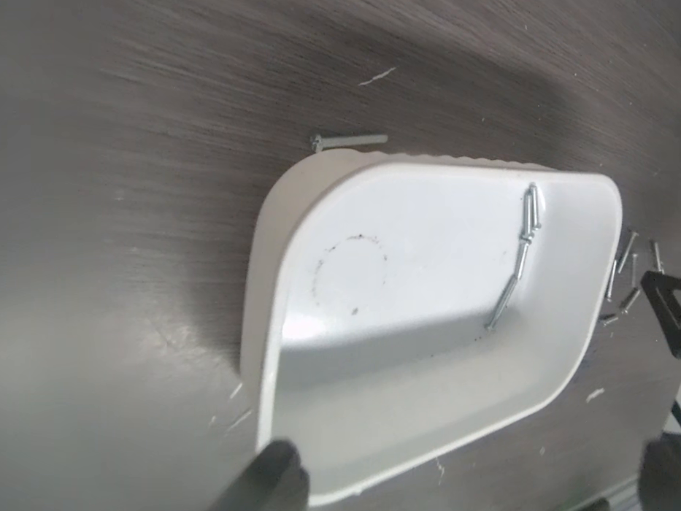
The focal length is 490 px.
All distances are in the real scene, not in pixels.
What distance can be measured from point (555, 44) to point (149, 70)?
245 mm

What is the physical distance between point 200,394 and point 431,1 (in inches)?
8.83

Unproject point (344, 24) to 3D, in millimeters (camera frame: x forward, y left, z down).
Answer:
(235, -3, -105)

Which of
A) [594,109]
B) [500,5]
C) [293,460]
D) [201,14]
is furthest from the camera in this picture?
[594,109]

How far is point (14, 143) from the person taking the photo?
202 millimetres

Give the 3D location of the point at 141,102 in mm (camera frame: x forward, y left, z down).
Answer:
(213, 75, -58)

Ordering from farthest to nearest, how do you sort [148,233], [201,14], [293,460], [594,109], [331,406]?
[594,109], [331,406], [148,233], [201,14], [293,460]

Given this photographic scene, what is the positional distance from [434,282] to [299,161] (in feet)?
0.42

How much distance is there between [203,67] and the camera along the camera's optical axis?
21.7cm

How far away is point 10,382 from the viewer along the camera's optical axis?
0.769ft

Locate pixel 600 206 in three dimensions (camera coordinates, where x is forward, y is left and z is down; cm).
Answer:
(30.1, -17.6, -3.0)

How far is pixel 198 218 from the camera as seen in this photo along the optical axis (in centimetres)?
24.1

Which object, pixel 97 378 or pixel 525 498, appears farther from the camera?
pixel 525 498

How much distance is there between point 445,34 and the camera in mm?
260

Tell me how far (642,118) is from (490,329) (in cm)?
22.3

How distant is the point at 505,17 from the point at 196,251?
211 mm

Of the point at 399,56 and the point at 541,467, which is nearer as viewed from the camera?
the point at 399,56

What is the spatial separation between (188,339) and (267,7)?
149 mm

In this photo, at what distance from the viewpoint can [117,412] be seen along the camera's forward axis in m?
0.26

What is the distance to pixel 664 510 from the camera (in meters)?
0.08

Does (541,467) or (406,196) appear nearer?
(406,196)

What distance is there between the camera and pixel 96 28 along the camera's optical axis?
197 millimetres

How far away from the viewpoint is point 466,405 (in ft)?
1.06
